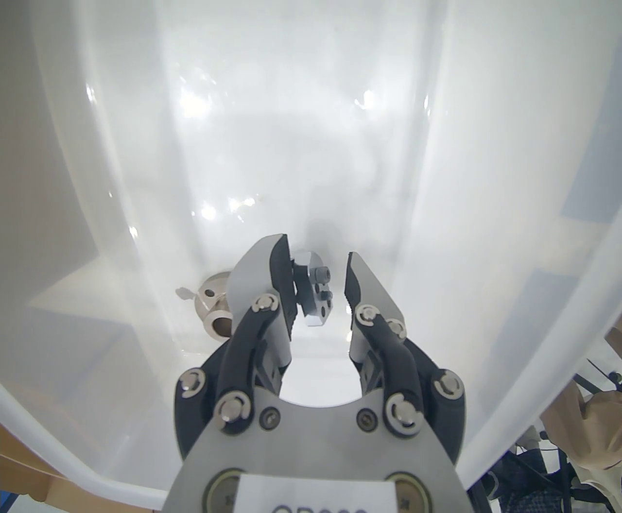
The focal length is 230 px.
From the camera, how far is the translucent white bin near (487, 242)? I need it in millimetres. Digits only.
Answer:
132
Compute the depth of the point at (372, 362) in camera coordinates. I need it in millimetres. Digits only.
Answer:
79
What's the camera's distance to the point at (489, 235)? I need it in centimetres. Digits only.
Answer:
13.0
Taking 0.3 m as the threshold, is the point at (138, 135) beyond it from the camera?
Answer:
no
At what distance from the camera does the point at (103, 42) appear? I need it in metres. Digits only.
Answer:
0.093
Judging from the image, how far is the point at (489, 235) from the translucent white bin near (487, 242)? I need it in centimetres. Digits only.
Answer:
0.4
